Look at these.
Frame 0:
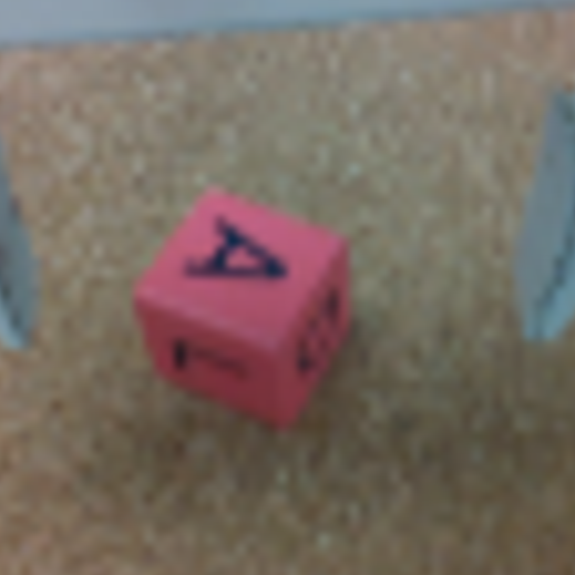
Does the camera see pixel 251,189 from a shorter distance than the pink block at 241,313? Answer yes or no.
No.
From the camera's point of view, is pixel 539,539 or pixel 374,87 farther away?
Pixel 374,87.
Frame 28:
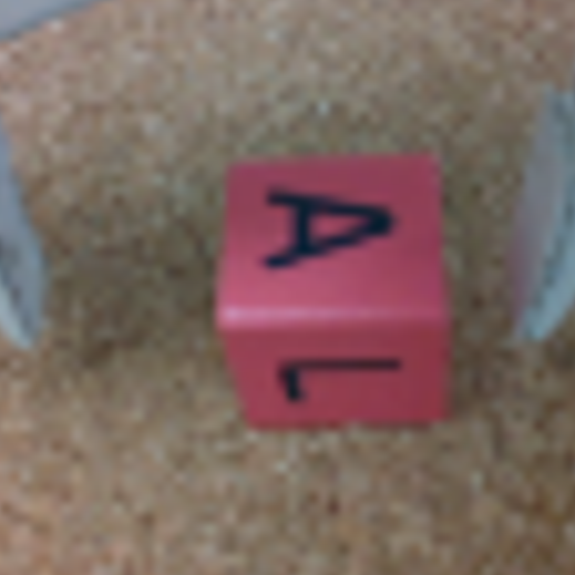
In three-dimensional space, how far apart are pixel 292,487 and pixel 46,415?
0.048 m.
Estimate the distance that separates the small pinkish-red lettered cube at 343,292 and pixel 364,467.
0.037 m.
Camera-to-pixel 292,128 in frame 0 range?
0.309 m.
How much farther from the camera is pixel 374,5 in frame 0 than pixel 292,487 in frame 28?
0.146 m.
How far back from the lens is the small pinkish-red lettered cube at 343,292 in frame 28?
0.167 m.
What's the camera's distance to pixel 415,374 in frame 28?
0.179 m.
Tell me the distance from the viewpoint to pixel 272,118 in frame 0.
0.312 m.
